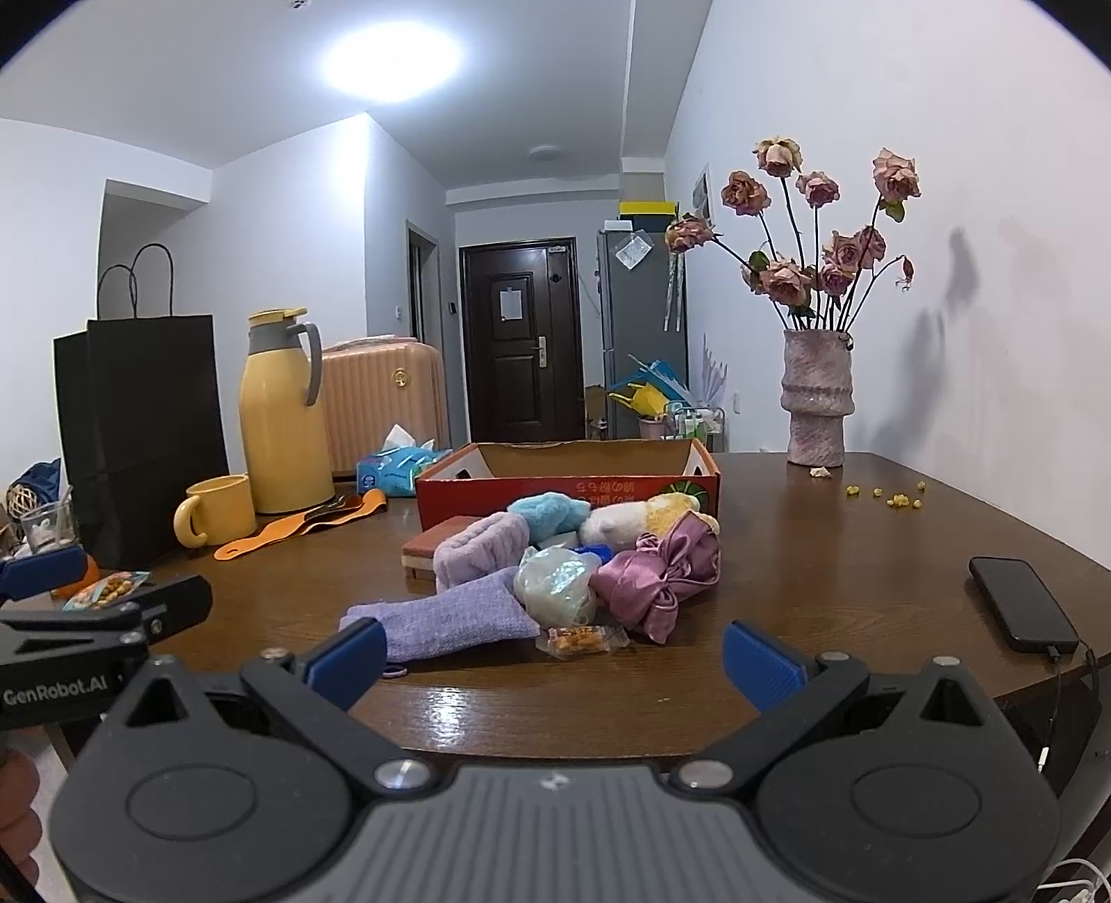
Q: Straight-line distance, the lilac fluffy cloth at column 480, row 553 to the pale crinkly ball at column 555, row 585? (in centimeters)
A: Somewhere around 8.5 cm.
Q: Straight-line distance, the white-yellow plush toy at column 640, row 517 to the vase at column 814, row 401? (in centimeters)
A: Somewhere around 50.2 cm.
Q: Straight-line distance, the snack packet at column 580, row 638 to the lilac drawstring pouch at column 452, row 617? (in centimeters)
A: Somewhere around 8.5 cm.
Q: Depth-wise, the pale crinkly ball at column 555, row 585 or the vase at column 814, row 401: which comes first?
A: Closer: the pale crinkly ball
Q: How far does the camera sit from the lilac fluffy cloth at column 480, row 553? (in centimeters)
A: 40.2 cm.
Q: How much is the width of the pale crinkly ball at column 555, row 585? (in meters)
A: About 0.054 m, judging by the image.
